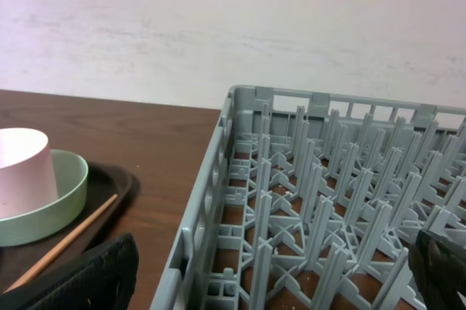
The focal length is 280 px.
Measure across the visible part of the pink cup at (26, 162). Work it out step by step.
Real size ≈ 8.4 cm
Endpoints: (26, 128), (26, 212)
Apparent size = 212 - 128 = 84 px
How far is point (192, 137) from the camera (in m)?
0.49
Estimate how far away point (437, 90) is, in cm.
58.8
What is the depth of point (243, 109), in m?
0.47
